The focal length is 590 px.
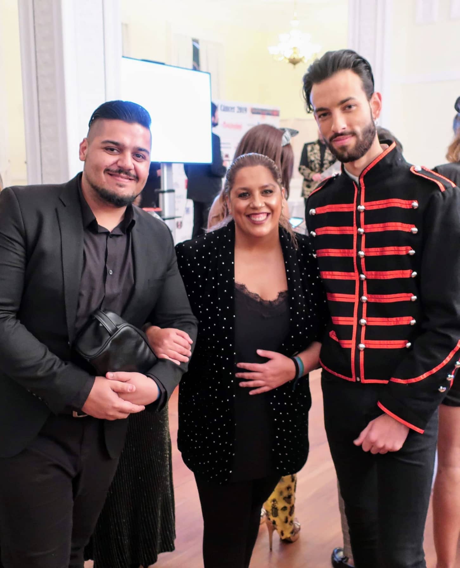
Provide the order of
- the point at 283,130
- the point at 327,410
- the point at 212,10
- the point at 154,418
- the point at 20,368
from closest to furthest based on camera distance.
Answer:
the point at 20,368, the point at 327,410, the point at 154,418, the point at 283,130, the point at 212,10

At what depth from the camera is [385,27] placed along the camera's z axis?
12.3 feet

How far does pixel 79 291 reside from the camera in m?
1.52

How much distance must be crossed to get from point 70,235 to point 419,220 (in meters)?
0.90

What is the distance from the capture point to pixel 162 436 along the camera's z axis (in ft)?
7.30

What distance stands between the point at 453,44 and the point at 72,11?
108 inches

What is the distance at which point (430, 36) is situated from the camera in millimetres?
4230

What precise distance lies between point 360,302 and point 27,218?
35.4 inches

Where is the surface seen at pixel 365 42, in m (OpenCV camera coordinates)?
(0.88, -1.57, 3.82)

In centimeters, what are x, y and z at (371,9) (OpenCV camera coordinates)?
(90, -175, 377)

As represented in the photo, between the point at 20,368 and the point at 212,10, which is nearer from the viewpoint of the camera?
the point at 20,368

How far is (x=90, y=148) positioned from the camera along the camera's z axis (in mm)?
1574

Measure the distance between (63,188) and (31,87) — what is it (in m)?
1.80

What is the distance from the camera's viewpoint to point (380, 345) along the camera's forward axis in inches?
61.9

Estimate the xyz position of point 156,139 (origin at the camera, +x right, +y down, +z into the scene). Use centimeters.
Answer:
(-42, -82, 333)

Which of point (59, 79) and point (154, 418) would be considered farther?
point (59, 79)

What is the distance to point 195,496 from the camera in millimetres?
2984

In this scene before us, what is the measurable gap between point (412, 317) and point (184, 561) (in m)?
1.56

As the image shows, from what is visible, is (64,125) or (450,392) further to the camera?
(64,125)

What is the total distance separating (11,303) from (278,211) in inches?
32.5

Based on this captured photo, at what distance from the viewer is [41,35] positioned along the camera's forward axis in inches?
118

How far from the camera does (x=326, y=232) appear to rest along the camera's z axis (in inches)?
67.4

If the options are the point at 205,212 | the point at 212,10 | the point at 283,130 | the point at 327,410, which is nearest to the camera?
the point at 327,410
